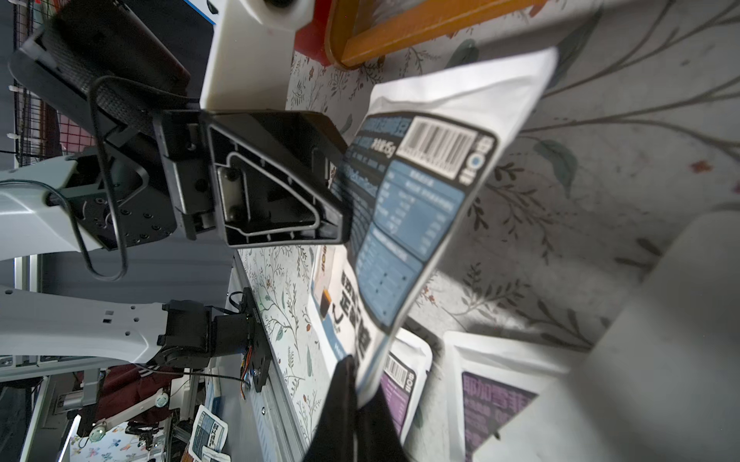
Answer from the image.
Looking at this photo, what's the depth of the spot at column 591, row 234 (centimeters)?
about 10.1 centimeters
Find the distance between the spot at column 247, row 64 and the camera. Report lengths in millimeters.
about 131 millimeters
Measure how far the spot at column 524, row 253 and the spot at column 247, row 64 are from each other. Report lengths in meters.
about 0.160 meters
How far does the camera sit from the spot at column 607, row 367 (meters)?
about 0.094 meters
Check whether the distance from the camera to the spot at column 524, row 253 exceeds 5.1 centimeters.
yes
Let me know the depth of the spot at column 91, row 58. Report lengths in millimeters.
about 137 millimeters
